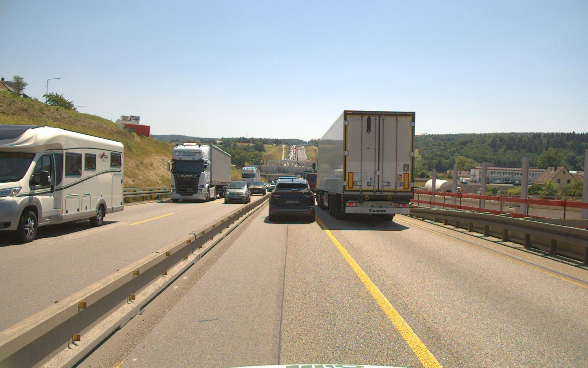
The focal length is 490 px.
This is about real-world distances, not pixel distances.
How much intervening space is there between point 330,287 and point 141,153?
63254 mm

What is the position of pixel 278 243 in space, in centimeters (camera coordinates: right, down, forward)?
(-50, 147, 1222)

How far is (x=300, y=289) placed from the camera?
7.03 m

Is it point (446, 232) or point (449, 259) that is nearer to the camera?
point (449, 259)

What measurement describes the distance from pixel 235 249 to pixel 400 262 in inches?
145

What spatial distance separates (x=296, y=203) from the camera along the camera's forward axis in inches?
719

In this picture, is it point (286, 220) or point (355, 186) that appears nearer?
point (355, 186)

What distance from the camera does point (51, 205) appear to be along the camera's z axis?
496 inches

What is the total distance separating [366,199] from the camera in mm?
19550

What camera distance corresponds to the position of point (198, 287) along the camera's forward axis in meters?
6.95

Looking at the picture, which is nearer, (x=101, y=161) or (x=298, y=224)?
(x=101, y=161)

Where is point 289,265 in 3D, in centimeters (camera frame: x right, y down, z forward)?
(-17, 147, 911)

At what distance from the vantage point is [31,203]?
1160 cm

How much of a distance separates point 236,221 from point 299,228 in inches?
84.3

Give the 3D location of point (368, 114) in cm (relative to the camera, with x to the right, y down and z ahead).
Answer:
(246, -225, 1751)

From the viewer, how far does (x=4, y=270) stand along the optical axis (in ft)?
26.3

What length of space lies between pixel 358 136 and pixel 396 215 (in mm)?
4314

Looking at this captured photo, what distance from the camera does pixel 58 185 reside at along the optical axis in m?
12.5

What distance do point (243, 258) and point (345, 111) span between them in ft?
29.9

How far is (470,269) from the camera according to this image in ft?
29.1

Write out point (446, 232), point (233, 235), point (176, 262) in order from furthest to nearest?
point (446, 232)
point (233, 235)
point (176, 262)

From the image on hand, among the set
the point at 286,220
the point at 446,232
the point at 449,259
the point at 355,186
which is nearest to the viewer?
the point at 449,259

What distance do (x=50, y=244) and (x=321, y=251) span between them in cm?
611
